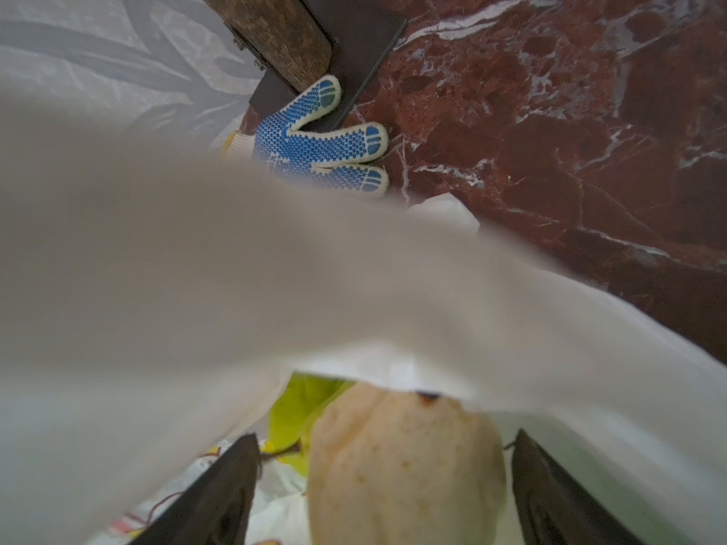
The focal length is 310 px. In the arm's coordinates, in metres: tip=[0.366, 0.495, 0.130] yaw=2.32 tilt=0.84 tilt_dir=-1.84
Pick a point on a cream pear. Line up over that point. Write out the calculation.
Cream pear: at (404, 471)
Spot straight below the gripper: (384, 448)
Offset right in the picture ≈ 0.007 m
Offset up in the picture ≈ -0.004 m
Picture right, in the arm's axes = (cos(yaw), sin(yaw)) = (cos(2.32), sin(2.32)) = (-0.681, 0.732)
Picture up, in the arm's axes = (-sin(yaw), cos(yaw)) = (-0.732, -0.681)
Move = offset right · picture right + offset up · picture up = 0.007 · (-0.681, 0.732) + (-0.004) · (-0.732, -0.681) = (-0.002, 0.008) m
Goal = tip + move = (0.366, 0.495) + (-0.002, 0.008) = (0.364, 0.503) m
Distance to move = √((-0.002)² + 0.008²) = 0.008 m
Lined up before the move (within 0.02 m)? 0.008 < 0.02, so yes
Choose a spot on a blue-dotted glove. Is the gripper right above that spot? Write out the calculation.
Blue-dotted glove: at (314, 141)
Spot straight below the gripper: (384, 448)
Offset right in the picture ≈ -0.128 m
Offset up in the picture ≈ 0.201 m
Picture right, in the arm's axes = (cos(yaw), sin(yaw)) = (cos(2.32), sin(2.32)) = (-0.681, 0.732)
Picture up, in the arm's axes = (-sin(yaw), cos(yaw)) = (-0.732, -0.681)
Move = offset right · picture right + offset up · picture up = -0.128 · (-0.681, 0.732) + 0.201 · (-0.732, -0.681) = (-0.060, -0.231) m
Goal = tip + move = (0.366, 0.495) + (-0.060, -0.231) = (0.306, 0.264) m
Distance to move = √((-0.060)² + (-0.231)²) = 0.239 m
Lined up (within 0.02 m)? 0.239 ≥ 0.02, so no
